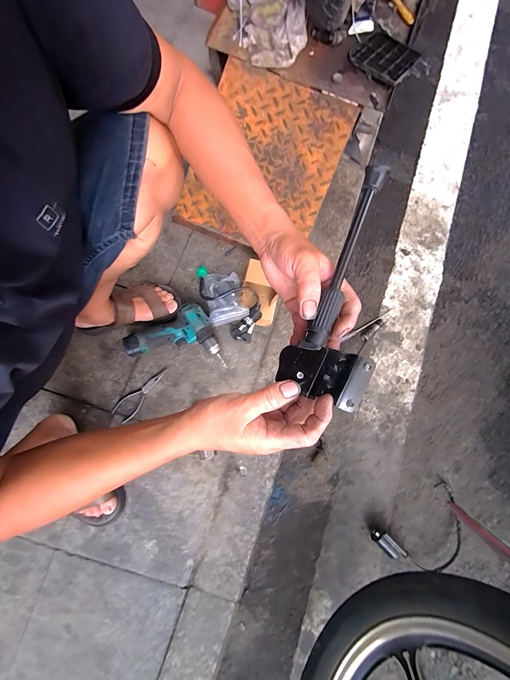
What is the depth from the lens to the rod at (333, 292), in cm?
27.4
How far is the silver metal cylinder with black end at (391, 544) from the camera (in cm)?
64.0
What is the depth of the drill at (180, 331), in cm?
65.2
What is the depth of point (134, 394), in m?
0.647
